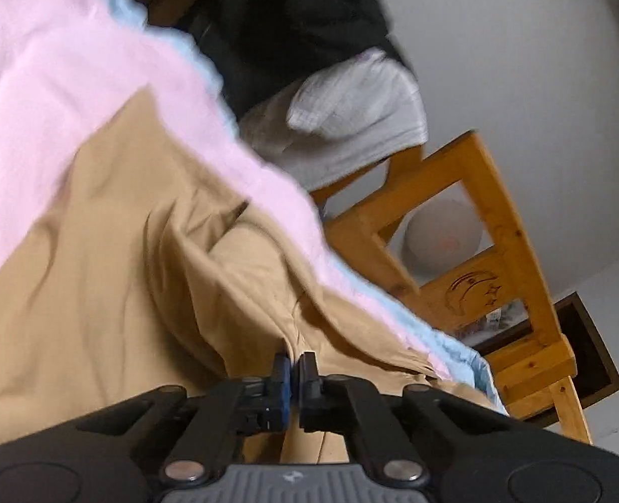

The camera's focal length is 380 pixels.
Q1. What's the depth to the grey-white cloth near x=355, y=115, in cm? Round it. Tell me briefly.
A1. The grey-white cloth near x=355, y=115 sits 80 cm from the camera.

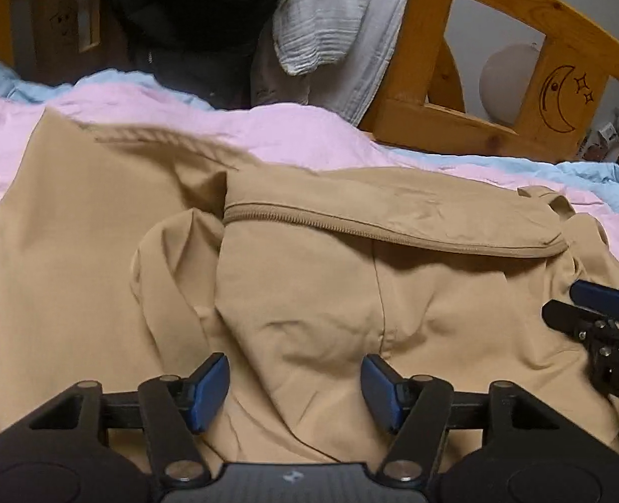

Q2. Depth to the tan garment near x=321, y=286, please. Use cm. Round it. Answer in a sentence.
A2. The distance from the camera to the tan garment near x=321, y=286 is 15 cm.

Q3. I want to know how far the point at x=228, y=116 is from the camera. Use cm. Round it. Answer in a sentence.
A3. From the look of it, the point at x=228, y=116 is 29 cm from the camera.

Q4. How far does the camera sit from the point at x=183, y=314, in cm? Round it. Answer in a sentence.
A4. The camera sees the point at x=183, y=314 at a depth of 14 cm.

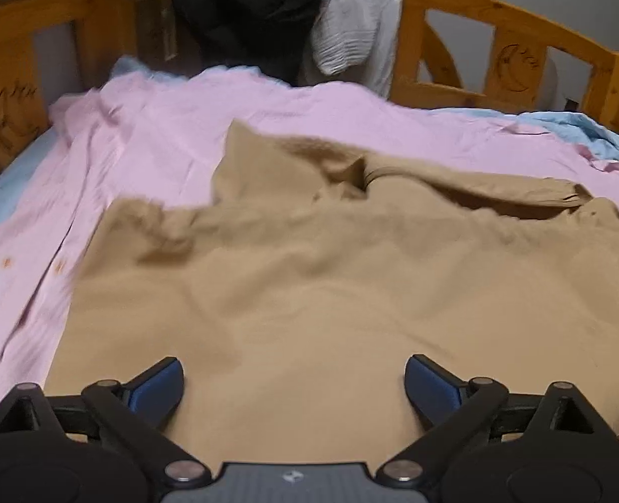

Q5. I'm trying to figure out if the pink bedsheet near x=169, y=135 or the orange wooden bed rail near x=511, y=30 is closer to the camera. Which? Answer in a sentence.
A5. Of the pink bedsheet near x=169, y=135 and the orange wooden bed rail near x=511, y=30, the camera is closer to the pink bedsheet.

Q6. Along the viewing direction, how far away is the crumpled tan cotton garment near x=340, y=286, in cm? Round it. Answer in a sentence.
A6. The crumpled tan cotton garment near x=340, y=286 appears at a camera distance of 21 cm.

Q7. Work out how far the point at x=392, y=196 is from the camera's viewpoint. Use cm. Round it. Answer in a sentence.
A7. In camera coordinates, the point at x=392, y=196 has a depth of 27 cm.

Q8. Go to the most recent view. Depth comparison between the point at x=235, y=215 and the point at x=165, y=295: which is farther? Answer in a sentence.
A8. Of the point at x=235, y=215 and the point at x=165, y=295, the camera is farther from the point at x=235, y=215.

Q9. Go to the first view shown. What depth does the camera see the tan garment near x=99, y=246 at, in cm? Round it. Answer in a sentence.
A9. The distance between the lens and the tan garment near x=99, y=246 is 16 cm.

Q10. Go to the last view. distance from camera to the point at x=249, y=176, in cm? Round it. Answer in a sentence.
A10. Seen from the camera, the point at x=249, y=176 lies at a depth of 30 cm.

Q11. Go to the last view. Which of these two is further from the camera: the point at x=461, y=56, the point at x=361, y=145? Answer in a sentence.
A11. Out of the point at x=461, y=56 and the point at x=361, y=145, the one further from the camera is the point at x=461, y=56.

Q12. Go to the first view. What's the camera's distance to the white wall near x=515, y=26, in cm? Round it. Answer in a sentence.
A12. From the lens, the white wall near x=515, y=26 is about 156 cm away.

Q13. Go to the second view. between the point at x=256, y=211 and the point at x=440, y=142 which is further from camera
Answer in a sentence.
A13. When the point at x=256, y=211 and the point at x=440, y=142 are compared by camera distance, the farther is the point at x=440, y=142.

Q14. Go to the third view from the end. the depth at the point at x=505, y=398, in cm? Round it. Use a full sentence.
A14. The distance between the camera and the point at x=505, y=398 comes out to 68 cm.

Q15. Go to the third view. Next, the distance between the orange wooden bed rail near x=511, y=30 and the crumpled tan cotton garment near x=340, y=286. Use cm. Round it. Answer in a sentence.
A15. The distance separating the orange wooden bed rail near x=511, y=30 and the crumpled tan cotton garment near x=340, y=286 is roughly 67 cm.

